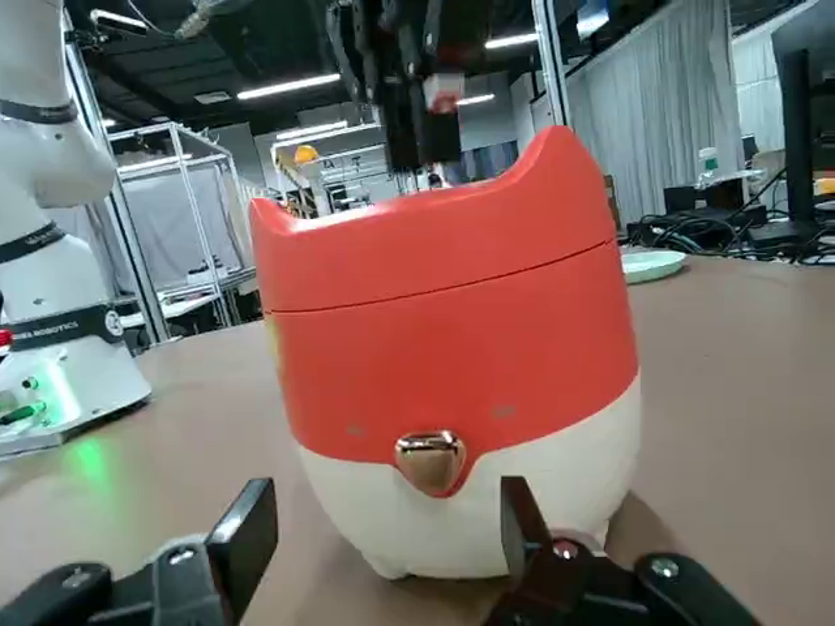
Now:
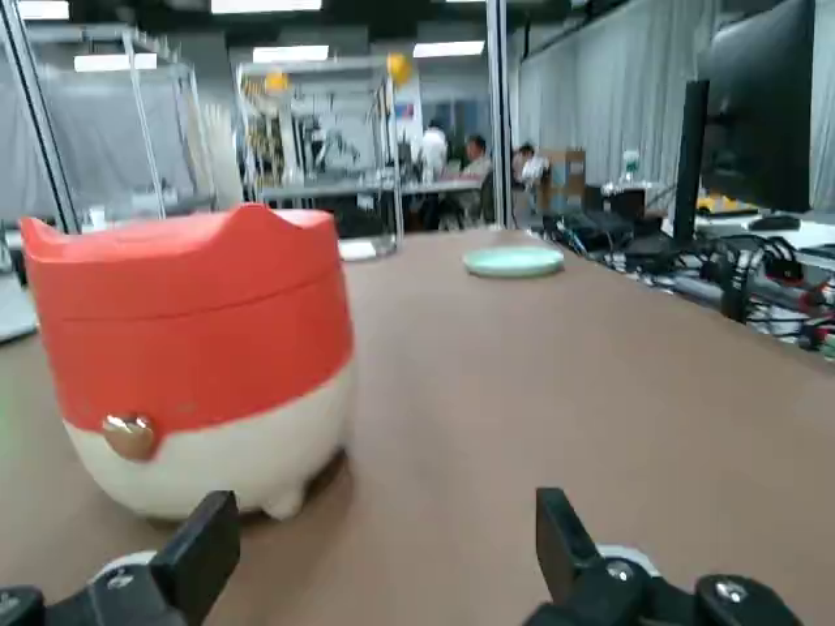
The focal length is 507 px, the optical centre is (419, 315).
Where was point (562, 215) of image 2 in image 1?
[653, 220]
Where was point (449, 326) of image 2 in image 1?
hidden
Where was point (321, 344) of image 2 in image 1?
[623, 321]
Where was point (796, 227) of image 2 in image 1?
out of view
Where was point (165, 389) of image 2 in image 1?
[476, 389]
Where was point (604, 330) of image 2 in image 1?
[802, 312]
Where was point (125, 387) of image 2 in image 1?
[421, 394]
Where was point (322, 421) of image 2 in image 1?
[633, 424]
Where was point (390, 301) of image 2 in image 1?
hidden
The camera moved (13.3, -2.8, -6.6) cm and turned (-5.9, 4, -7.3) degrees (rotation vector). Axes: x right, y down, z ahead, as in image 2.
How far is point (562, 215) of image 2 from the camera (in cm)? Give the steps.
Same point in image 1: (653, 220)
Lens distortion: small
With the camera's turn undone = (653, 220) rotated by (5.9, -4, 7.3) degrees = (629, 197)
Disparity in x = 629 - 562 = 67 px
Pixels from centre = 629 - 419 = 210 px
Depth = (focal length · move right - pixels from centre · move ahead) / disparity = (507 · 13.3 - 210 · (-6.6)) / 67 = (6743.1 - (-1386)) / 67 = 8129.1 / 67 = 121.3 cm
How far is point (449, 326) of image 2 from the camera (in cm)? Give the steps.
Same point in image 1: hidden, so can't triangulate
Estimated depth ≈ 66.0 cm
